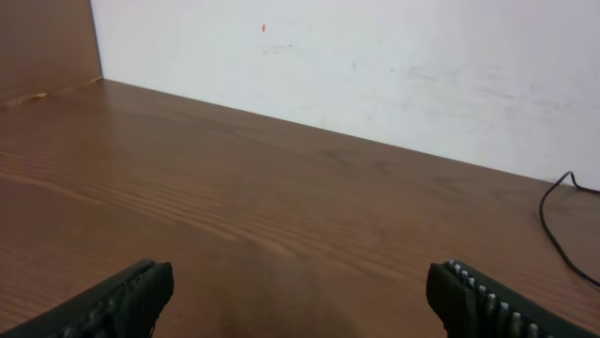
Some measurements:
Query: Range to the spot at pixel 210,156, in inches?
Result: 18.5 inches
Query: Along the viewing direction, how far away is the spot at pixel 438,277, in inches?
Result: 3.7 inches
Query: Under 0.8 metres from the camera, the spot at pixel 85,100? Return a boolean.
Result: true
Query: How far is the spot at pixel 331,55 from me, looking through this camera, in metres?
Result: 0.555 metres
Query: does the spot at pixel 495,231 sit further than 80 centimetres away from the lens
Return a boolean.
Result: false
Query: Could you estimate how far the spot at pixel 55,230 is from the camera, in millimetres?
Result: 303 millimetres
